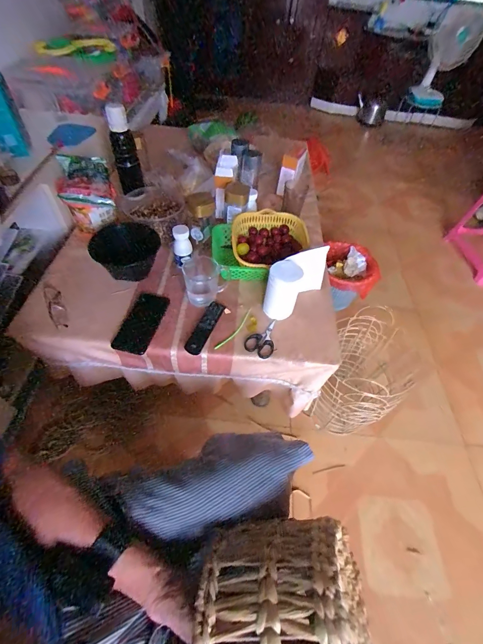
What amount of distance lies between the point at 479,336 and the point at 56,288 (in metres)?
1.561

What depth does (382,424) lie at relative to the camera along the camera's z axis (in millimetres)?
1069

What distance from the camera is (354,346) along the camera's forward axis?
1002 mm

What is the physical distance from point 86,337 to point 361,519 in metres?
0.918

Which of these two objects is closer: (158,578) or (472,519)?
(158,578)

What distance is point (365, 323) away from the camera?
3.012 ft

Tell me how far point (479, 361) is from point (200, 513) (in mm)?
1277

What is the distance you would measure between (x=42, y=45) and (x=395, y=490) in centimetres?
217.5

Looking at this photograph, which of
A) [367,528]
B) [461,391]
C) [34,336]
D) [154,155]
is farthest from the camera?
[154,155]

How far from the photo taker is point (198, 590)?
36.4cm

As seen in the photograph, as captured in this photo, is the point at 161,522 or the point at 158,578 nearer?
the point at 158,578

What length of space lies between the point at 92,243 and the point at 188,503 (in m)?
0.642

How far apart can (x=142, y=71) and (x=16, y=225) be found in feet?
3.886

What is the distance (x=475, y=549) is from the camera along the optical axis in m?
0.776

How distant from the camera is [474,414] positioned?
1082 millimetres

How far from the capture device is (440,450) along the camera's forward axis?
965mm

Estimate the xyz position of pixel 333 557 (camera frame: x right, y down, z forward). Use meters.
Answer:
(0.111, 0.283, 0.364)

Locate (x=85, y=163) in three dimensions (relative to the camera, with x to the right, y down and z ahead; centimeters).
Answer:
(-40.3, -40.9, 78.1)

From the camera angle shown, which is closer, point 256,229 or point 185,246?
point 185,246

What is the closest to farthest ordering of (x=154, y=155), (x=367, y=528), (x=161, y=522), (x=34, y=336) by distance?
1. (x=161, y=522)
2. (x=34, y=336)
3. (x=367, y=528)
4. (x=154, y=155)

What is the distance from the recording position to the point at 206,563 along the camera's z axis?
1.284 feet

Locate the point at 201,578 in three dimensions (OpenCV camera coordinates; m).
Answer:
(-0.050, 0.318, 0.375)

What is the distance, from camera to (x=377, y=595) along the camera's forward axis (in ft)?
2.563
